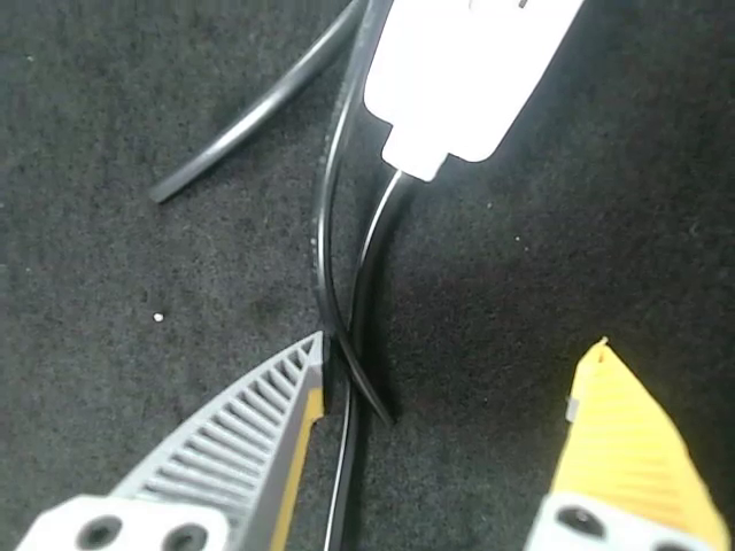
Input: Estimate the distance that separates the surface at x=667, y=176 and the surface at x=730, y=164. In meters, please.
Output: 0.012 metres
Input: how far away is the surface at x=585, y=416 from the camera in this shot
(A) 0.197 metres
(B) 0.102 metres
(C) 0.052 metres
(D) 0.027 metres
Output: (B) 0.102 metres
Input: Distance of the surface at x=687, y=148 from the lens?
(A) 0.490 metres
(B) 0.109 metres
(C) 0.051 metres
(D) 0.231 metres
Output: (B) 0.109 metres
Input: I'm trying to figure out how much farther back the surface at x=87, y=238 is than the surface at x=667, y=176. Any idea? In meters, please.
Output: 0.025 metres
Input: Taking depth into account, what's the distance between the surface at x=22, y=367 and the surface at x=284, y=243?
(A) 0.083 metres
(B) 0.123 metres
(C) 0.057 metres
Output: (A) 0.083 metres
